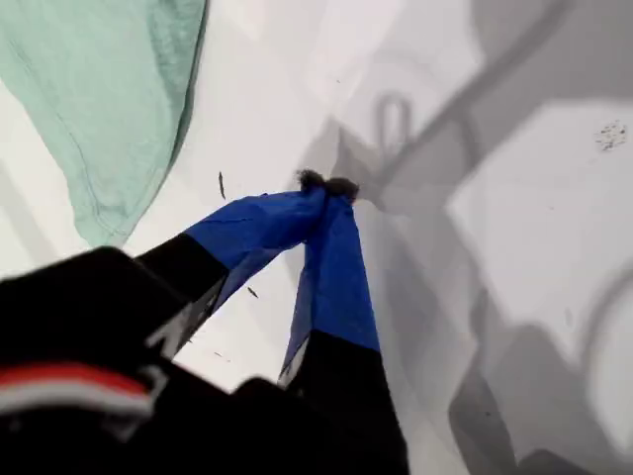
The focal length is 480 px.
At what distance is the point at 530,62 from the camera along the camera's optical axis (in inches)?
5.48

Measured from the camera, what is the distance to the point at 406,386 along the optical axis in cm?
19.6

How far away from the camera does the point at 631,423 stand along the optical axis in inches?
5.78

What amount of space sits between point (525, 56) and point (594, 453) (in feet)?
0.410

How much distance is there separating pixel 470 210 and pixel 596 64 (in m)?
0.054

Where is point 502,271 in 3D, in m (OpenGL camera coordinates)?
(0.062, -0.011, -0.161)

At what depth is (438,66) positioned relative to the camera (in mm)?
154

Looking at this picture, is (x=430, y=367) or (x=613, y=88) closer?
(x=613, y=88)

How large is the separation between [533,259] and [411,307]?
0.050 meters

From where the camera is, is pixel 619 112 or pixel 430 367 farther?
pixel 430 367

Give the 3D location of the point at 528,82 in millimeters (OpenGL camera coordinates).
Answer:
(62, 45, -141)

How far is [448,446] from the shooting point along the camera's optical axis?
190 mm

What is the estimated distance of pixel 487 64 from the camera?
0.146 metres

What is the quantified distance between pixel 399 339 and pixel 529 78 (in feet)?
0.345

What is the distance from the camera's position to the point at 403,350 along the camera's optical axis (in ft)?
0.635

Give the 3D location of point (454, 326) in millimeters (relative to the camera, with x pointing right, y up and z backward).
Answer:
(51, -32, -177)

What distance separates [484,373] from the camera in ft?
0.570

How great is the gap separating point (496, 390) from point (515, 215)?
2.53 inches

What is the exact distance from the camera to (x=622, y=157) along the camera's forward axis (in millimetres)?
132

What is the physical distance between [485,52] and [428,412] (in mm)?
132
